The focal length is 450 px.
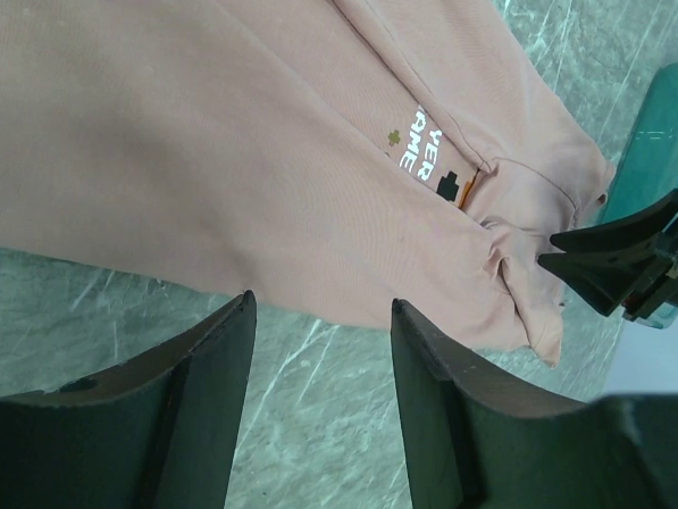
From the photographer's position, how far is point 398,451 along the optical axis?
1.337ft

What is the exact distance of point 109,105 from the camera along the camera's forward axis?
0.18 meters

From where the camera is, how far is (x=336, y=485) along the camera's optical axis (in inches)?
14.19

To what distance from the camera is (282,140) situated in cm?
23.7

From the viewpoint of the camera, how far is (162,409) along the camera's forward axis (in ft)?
0.24

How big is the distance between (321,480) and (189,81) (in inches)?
11.74

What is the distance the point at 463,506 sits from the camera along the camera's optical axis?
0.230ft

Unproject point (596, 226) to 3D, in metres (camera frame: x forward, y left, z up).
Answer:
(0.412, -0.241, 0.026)

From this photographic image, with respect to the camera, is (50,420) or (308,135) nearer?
(50,420)

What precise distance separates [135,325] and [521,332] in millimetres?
399

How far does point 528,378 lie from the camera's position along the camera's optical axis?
0.56 m

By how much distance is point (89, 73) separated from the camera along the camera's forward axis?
173 mm

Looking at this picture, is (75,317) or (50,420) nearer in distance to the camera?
(50,420)

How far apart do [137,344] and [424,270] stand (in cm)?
21.0

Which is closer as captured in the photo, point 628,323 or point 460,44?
point 460,44

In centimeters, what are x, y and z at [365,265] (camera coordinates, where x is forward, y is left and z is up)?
(30.4, -1.8, -0.7)

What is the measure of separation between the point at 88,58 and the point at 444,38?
22.2 cm

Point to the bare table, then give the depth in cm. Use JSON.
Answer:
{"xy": [319, 433], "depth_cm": 32.9}
